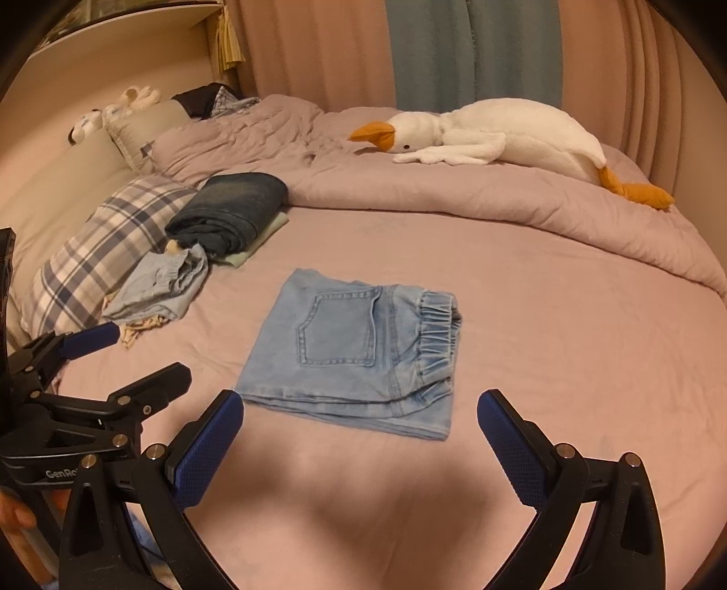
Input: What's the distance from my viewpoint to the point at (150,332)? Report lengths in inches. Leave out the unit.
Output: 14.7
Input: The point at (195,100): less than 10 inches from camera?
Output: No
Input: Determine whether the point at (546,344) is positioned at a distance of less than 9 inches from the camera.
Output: No
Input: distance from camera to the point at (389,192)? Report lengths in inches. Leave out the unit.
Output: 19.8
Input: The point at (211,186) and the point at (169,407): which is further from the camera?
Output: point at (211,186)
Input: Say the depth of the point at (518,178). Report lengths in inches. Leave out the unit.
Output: 17.8
